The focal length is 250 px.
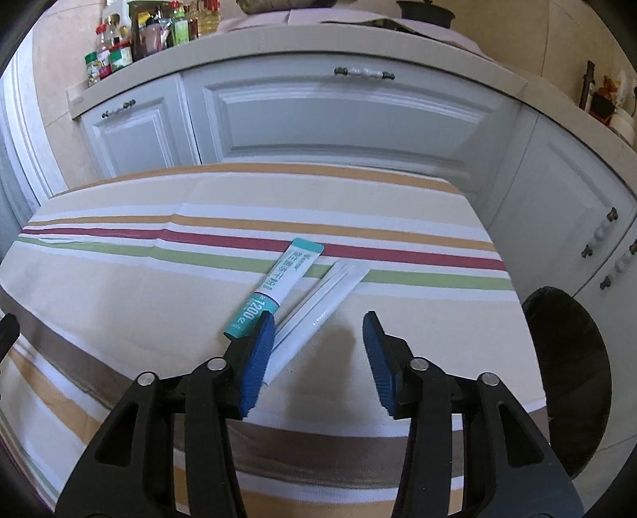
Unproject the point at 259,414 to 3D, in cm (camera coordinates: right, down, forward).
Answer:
(-2.9, 7.7, 10.0)

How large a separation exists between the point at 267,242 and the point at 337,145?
430mm

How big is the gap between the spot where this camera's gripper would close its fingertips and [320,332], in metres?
0.006

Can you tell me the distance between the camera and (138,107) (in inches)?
15.34

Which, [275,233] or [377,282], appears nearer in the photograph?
[377,282]

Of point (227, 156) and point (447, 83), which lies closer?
point (447, 83)

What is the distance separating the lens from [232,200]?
8.29 inches

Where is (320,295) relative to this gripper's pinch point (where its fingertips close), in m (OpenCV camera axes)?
(0.000, -0.014, 0.013)

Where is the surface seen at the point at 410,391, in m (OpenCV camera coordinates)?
(0.030, 0.045, 0.069)

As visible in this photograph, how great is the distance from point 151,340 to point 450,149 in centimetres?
65.6

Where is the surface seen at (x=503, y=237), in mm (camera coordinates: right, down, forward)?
(502, -53, 532)

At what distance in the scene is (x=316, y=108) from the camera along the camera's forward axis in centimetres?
45.3

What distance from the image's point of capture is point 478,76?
0.33 meters

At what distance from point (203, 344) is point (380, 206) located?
0.17 meters

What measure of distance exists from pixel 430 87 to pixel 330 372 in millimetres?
551

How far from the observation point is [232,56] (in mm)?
341

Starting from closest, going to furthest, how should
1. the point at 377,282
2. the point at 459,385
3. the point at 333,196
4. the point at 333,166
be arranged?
the point at 459,385, the point at 377,282, the point at 333,196, the point at 333,166

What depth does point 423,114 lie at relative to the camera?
444mm

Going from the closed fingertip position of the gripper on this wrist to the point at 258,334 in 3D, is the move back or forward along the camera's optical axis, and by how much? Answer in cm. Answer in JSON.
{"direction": "back", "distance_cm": 3.1}

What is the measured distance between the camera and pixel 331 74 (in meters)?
0.39

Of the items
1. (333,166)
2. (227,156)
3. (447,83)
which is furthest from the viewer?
(227,156)

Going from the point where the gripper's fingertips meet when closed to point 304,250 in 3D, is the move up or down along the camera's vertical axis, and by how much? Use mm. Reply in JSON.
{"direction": "up", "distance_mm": 41}

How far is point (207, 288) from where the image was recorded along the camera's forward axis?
0.487 feet

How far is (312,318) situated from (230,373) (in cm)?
6.4

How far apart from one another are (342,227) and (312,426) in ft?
0.46

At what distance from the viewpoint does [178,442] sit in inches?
3.25
